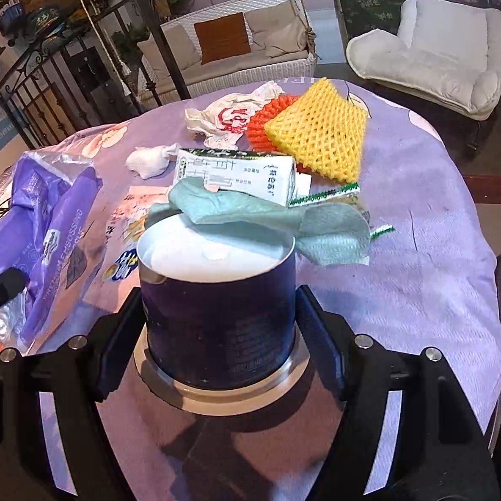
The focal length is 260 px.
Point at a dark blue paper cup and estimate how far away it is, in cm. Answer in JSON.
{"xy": [216, 303], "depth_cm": 7.8}
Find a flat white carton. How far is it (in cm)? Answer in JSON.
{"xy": [237, 172], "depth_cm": 22.3}
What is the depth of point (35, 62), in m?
0.859
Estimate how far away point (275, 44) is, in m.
1.142
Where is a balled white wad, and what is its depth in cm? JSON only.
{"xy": [150, 159], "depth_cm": 33.2}
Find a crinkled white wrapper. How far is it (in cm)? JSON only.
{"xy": [233, 115], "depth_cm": 31.4}
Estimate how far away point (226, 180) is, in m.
0.228
